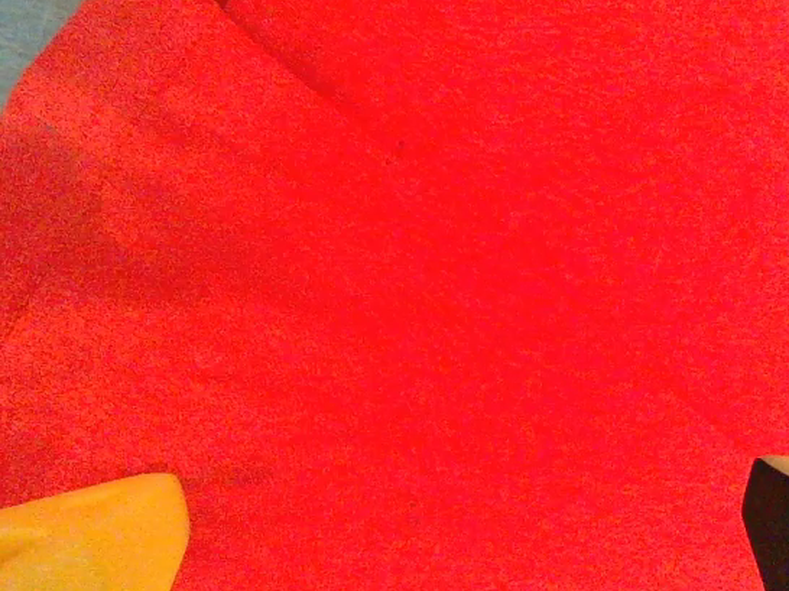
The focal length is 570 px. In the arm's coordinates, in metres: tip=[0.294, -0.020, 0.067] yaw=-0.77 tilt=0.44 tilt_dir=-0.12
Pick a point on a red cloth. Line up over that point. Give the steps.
Red cloth: at (451, 246)
Where the gripper would land: (385, 372)
Error right in the image ~ 0.020 m
Error up in the image ~ 0.032 m
Image right, in the arm's axes = (cos(yaw), sin(yaw)) = (cos(-0.77), sin(-0.77)) = (0.718, -0.696)
Image up, in the arm's axes = (-sin(yaw), cos(yaw)) = (0.696, 0.718)
Move = error right * image right + error up * image up = 0.020 * (0.718, -0.696) + 0.032 * (0.696, 0.718) = (0.037, 0.009) m
Target = tip + move = (0.294, -0.020) + (0.037, 0.009) = (0.331, -0.011) m
Length of the move = sqrt(0.037**2 + 0.009**2) = 0.038 m
Lined up before moving (within 0.02 m)? 0.038 >= 0.02, so no
